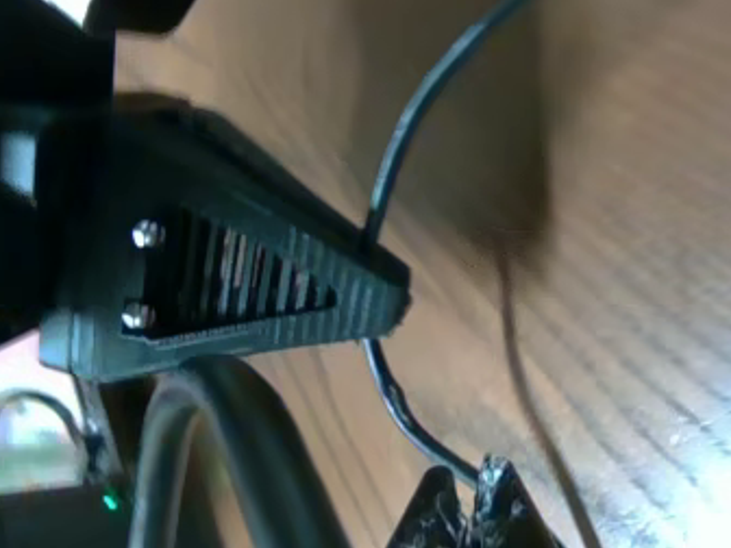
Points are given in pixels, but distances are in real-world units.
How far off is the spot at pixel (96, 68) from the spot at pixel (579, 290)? ~14.2 centimeters
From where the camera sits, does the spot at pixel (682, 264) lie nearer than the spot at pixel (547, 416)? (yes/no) Yes
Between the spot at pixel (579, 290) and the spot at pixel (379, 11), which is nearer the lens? The spot at pixel (579, 290)
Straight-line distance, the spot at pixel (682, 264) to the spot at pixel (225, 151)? ~11.7 centimeters
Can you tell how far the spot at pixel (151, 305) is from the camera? ~18.1 centimeters
